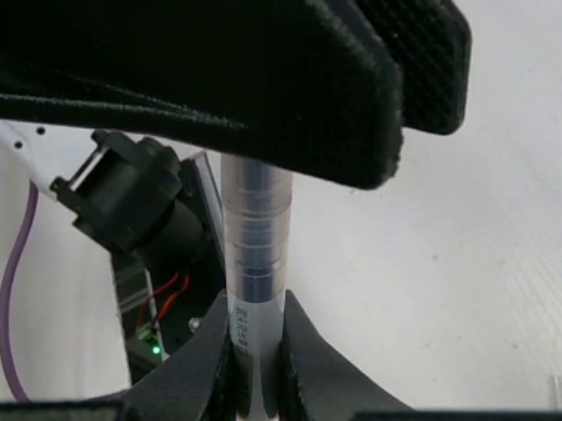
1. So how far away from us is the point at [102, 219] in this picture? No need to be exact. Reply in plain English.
41 centimeters from the camera.
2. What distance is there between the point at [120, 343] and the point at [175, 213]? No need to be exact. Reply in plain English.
14 centimeters or so.
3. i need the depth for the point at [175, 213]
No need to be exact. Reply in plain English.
48 centimeters from the camera.
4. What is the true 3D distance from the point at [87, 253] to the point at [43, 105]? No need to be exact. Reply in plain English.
approx 54 centimeters
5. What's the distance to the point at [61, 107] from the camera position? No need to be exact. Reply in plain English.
Maybe 7 centimeters.
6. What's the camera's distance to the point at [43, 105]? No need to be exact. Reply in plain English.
Roughly 8 centimeters.
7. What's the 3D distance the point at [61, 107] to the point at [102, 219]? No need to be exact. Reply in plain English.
Around 35 centimeters, point to point.
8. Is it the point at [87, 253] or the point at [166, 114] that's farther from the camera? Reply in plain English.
The farther one is the point at [87, 253].
